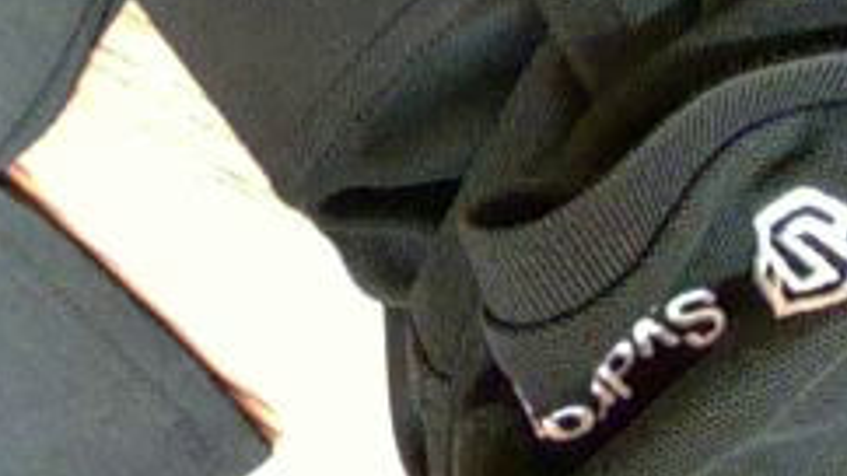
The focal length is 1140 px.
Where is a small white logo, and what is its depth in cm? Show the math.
Location: (817, 232)
Edges: (799, 189), (829, 307)
Size in the image = √((829 − 799)² + (307 − 189)²) = 122 px
Actual size ≈ 1.6 cm
Depth = focal length × actual size ÷ size in the image = 1140 × 1.6 ÷ 122 = 15.0 cm
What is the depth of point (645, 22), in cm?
17.2
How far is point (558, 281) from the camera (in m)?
0.158
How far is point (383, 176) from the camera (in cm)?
21.8
